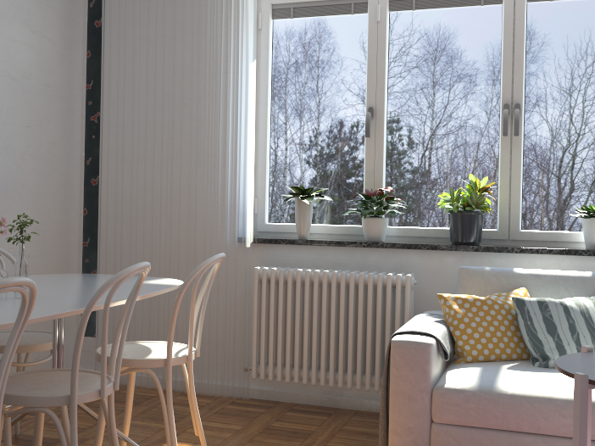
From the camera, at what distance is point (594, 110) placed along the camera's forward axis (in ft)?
13.4

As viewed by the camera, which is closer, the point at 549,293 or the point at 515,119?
the point at 549,293

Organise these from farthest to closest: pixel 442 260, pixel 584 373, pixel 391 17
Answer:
pixel 391 17
pixel 442 260
pixel 584 373

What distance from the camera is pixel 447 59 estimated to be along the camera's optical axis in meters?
4.30

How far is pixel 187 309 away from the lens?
4.43 metres

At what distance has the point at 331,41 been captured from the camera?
14.8 feet

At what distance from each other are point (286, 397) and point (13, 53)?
2.46 m

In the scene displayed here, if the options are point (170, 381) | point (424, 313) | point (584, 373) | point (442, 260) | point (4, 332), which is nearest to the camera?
point (584, 373)

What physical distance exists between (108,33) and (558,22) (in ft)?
8.65

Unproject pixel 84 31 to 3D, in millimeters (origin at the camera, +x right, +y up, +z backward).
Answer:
(-1357, 1216, -4727)

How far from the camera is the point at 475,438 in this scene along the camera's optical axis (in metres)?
2.90

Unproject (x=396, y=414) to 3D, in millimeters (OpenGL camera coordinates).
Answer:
(390, -756, -2999)

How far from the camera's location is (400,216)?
14.4 feet

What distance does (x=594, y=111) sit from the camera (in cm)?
407

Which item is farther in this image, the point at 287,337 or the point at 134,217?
the point at 134,217

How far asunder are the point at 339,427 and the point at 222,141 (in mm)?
1727

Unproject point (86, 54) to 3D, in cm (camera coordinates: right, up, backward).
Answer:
(-134, 107, -472)

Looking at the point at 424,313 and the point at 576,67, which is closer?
the point at 424,313

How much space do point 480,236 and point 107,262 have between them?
222cm

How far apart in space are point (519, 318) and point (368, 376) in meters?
0.96

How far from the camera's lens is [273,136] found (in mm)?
4619

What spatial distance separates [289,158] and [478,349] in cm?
181

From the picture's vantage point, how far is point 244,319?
432 cm
